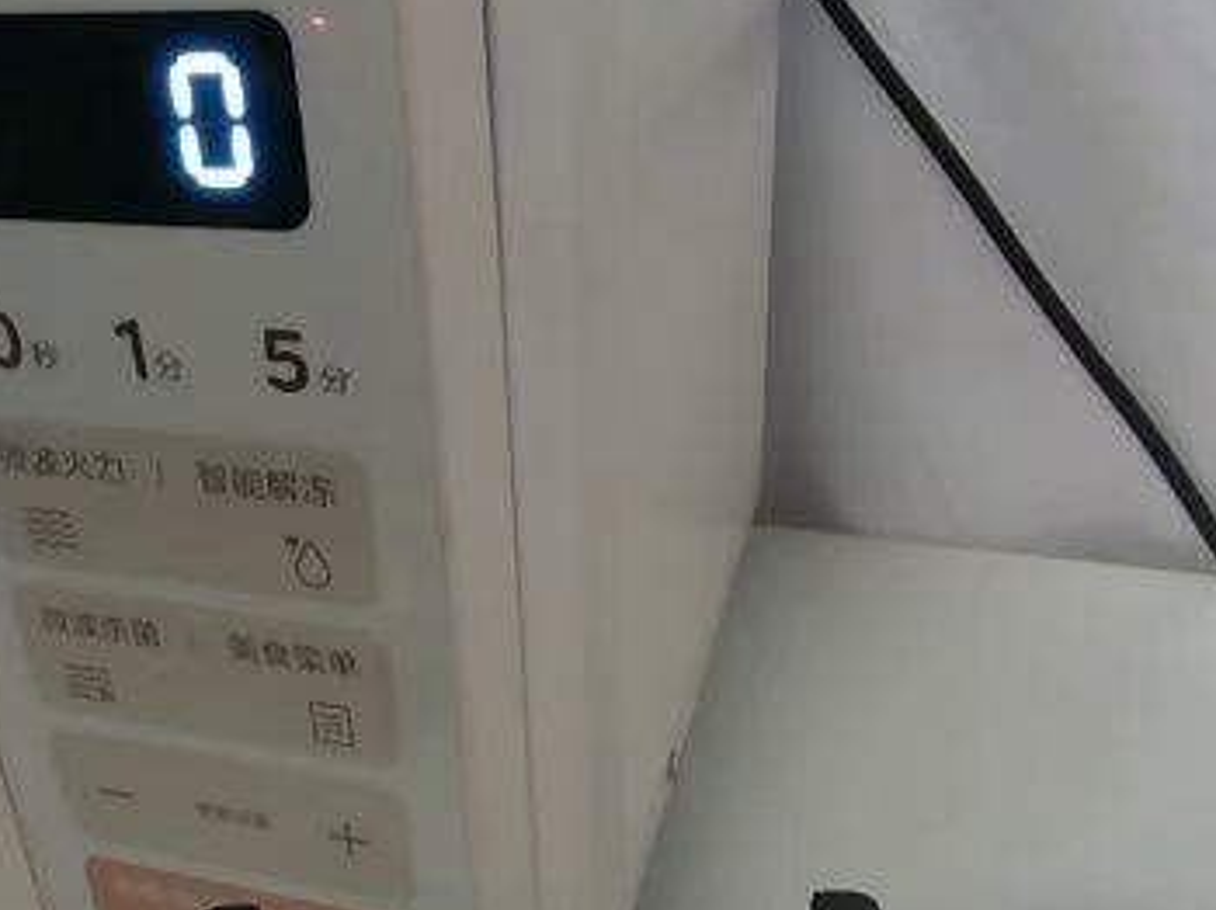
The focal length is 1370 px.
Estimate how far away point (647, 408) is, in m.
0.267
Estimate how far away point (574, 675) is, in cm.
22.7
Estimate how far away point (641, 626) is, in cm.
28.4
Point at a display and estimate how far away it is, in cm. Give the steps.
Position in the image: (99, 116)
Edges: (93, 12), (93, 224)
Apparent size = 224 − 12 = 212 px
Real size ≈ 2.4 cm
Distance = focal length × real size ÷ apparent size = 1370 × 2.4 ÷ 212 = 15.5 cm
